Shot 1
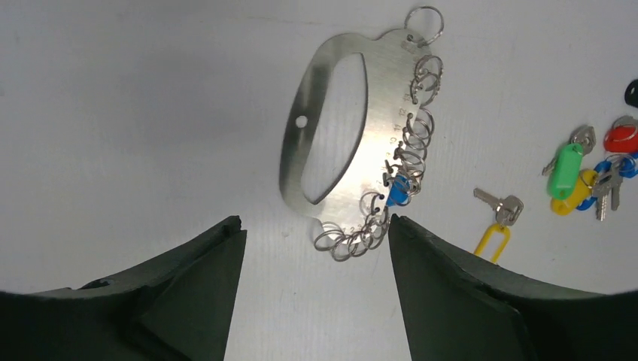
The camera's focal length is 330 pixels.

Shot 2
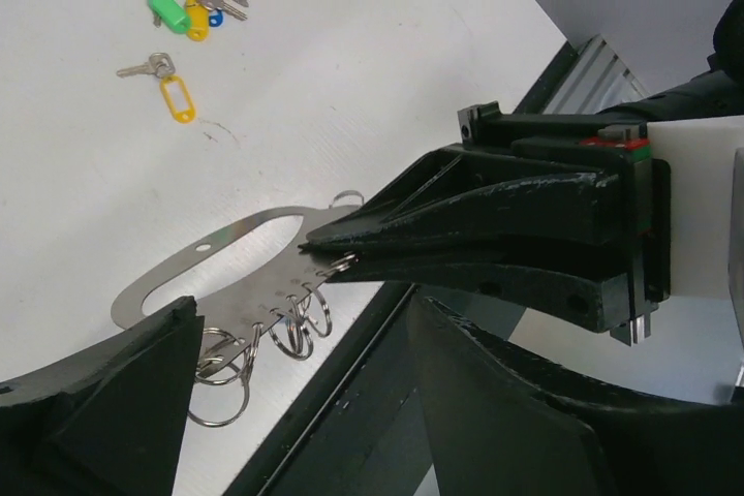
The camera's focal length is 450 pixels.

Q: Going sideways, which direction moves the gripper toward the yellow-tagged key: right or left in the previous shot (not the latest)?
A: right
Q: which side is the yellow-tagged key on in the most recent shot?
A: left
